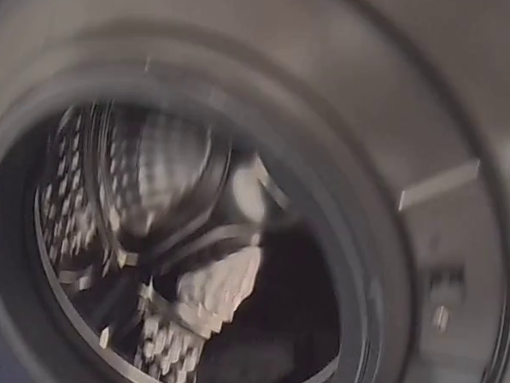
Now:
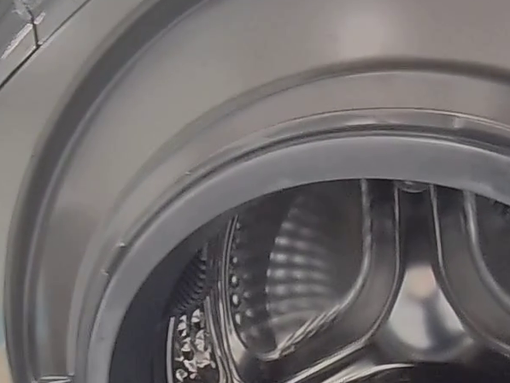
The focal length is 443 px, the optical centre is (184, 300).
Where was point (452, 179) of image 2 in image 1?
[147, 96]
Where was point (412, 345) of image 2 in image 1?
[251, 218]
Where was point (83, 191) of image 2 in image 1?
out of view
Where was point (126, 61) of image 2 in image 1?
out of view
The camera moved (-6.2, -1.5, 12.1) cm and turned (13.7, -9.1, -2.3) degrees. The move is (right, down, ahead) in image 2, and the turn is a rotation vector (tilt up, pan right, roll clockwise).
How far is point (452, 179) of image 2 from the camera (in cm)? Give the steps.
In image 1: (147, 96)
Lens distortion: too large to triangulate
Depth by eye ≈ 12.2 cm
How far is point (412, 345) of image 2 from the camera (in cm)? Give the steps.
In image 1: (251, 218)
Lens distortion: too large to triangulate
Depth by eye ≈ 41.4 cm
